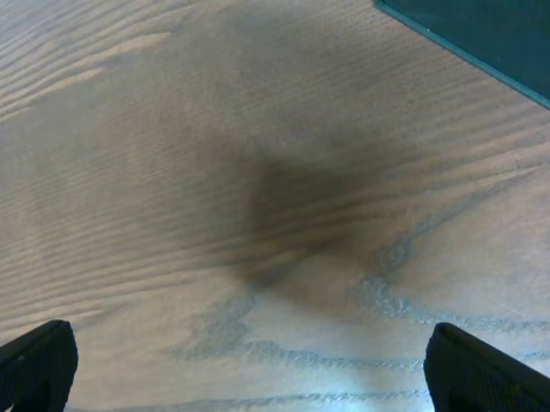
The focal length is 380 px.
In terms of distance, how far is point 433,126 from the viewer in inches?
8.63

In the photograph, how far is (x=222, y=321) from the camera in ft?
0.752

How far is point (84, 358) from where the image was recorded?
24.9 cm

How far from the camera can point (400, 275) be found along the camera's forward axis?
211mm

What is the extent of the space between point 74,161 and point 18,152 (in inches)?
2.41

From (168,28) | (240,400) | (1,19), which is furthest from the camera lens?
(1,19)

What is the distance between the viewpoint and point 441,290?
0.204 meters

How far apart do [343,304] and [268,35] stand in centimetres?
17.9

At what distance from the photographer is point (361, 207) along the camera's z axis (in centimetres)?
22.1

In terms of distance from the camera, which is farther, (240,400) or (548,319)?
(240,400)

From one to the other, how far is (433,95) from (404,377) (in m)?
0.154

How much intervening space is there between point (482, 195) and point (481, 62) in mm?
75

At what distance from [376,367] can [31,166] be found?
288mm

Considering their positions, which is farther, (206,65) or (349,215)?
(206,65)

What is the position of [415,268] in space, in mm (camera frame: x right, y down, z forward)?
(74, 33, 209)

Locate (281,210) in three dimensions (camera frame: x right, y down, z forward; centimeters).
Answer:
(0.3, 0.3, 23.2)

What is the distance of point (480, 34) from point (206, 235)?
19.6 centimetres

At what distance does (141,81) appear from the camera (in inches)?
10.87

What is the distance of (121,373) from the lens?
0.240 m

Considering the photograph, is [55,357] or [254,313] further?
[254,313]

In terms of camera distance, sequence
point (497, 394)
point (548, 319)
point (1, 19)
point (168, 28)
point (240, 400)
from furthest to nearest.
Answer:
1. point (1, 19)
2. point (168, 28)
3. point (240, 400)
4. point (548, 319)
5. point (497, 394)

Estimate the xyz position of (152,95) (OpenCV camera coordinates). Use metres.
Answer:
(-0.089, -0.080, 0.271)

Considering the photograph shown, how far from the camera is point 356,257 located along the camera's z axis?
21.7 centimetres
